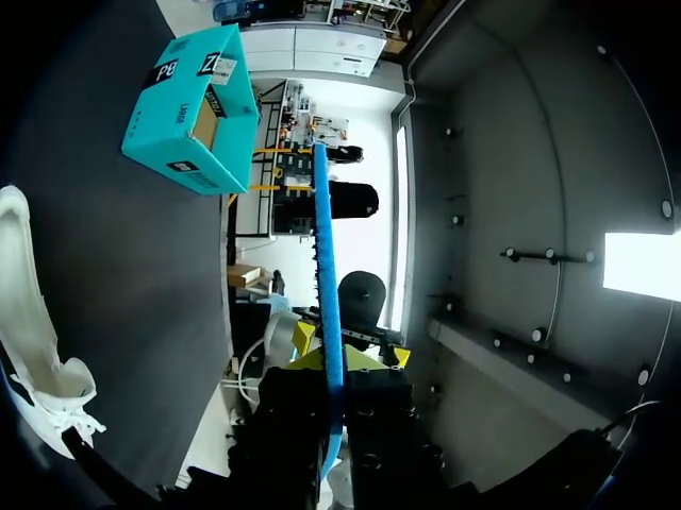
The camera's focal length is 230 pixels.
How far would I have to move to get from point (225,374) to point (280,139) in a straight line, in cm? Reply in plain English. The straight-line distance between point (225,374) and point (280,139) is 325.6 centimeters.
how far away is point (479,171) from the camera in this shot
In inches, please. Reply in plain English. The camera is separated from point (479,171) by 95.1 inches.
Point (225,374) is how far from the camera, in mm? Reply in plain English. From the lens, point (225,374) is about 2516 millimeters away.
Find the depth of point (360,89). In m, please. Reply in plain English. Relative to the camera, point (360,89) sits at a depth of 2.704 meters.
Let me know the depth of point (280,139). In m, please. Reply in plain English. The distance from the camera to point (280,139) is 2.581 meters.
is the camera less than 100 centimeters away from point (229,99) yep
